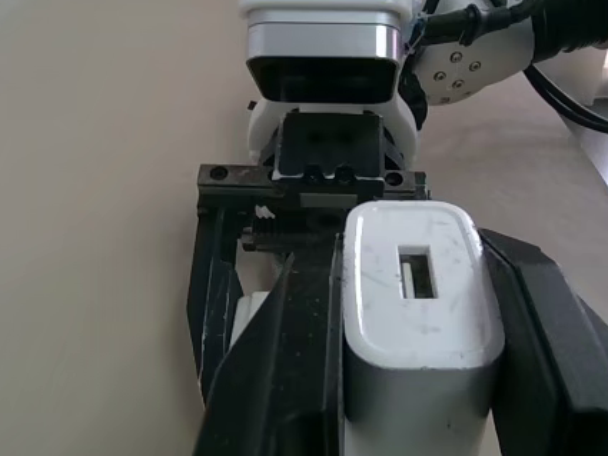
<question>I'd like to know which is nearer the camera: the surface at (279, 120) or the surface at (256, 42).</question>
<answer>the surface at (256, 42)</answer>
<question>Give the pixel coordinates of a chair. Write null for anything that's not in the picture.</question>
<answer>null</answer>
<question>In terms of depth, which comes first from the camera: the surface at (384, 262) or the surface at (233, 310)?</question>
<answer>the surface at (384, 262)</answer>
